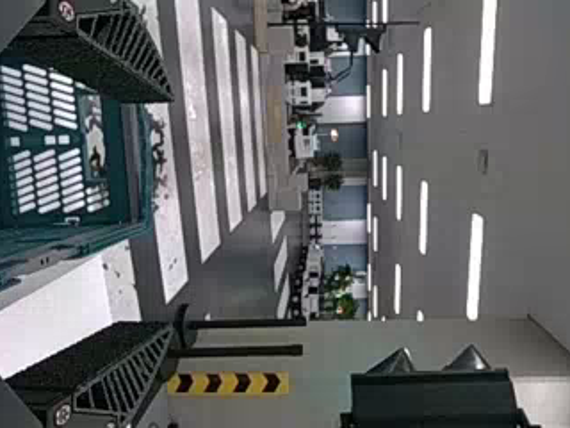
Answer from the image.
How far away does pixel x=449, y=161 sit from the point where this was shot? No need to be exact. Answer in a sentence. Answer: It's roughly 4.9 meters from the lens.
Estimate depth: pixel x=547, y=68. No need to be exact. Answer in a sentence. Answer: Its depth is about 2.6 meters.
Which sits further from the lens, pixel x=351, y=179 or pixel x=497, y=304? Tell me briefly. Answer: Pixel x=351, y=179.
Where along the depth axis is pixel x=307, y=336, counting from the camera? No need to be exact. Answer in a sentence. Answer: It's about 3.0 meters away.
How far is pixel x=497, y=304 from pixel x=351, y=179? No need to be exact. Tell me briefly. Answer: ~9.2 meters
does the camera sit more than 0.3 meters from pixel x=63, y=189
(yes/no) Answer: Yes.
